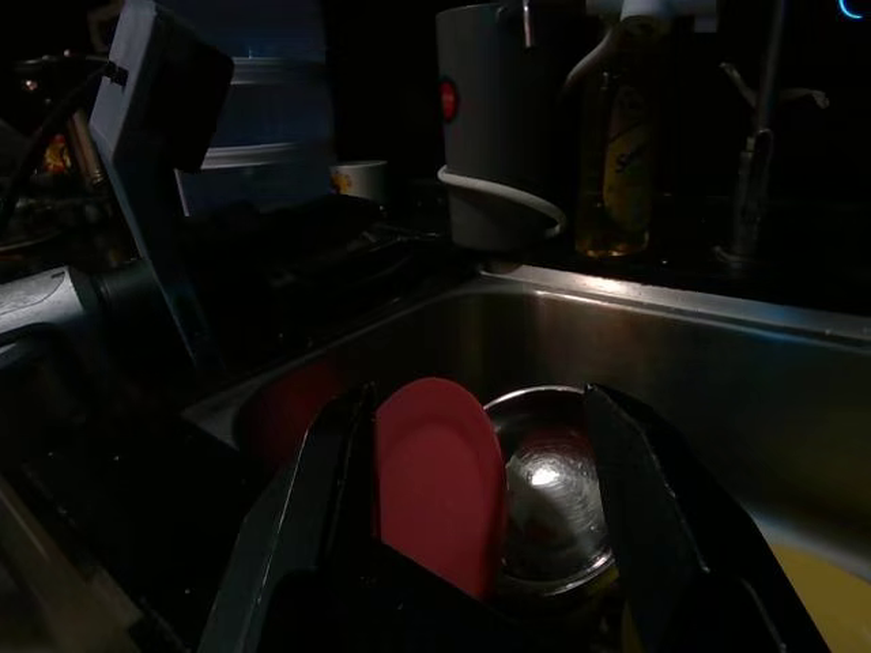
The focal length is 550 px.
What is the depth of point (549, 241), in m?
0.594
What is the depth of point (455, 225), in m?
0.613
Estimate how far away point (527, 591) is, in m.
0.363
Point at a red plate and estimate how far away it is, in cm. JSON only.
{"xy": [440, 455], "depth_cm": 40.1}
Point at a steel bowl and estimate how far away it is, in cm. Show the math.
Position in the image: (558, 551)
Edges: (540, 386), (559, 596)
Size in the image = sqrt((559 - 540)**2 + (596 - 386)**2) = 211 px
Physical size ~ 15.9 cm
Distance = focal length * physical size / size in the image = 550 * 15.9 / 211 = 41.4 cm
